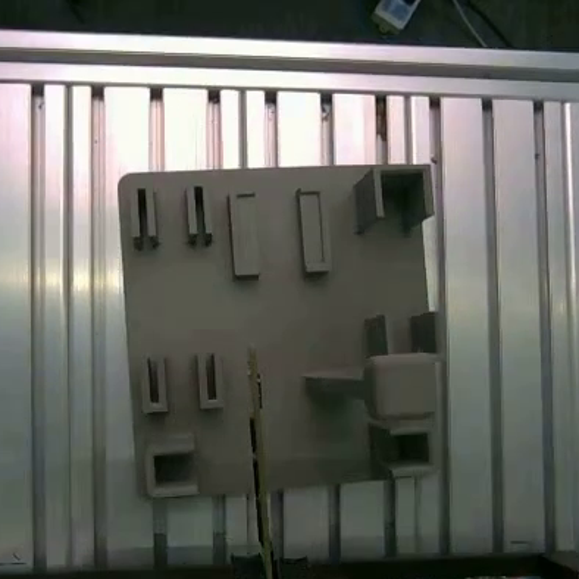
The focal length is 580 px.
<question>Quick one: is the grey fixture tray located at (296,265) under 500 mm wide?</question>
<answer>Yes</answer>
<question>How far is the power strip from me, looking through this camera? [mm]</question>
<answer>1253 mm</answer>
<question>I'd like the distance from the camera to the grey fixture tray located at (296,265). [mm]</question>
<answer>393 mm</answer>
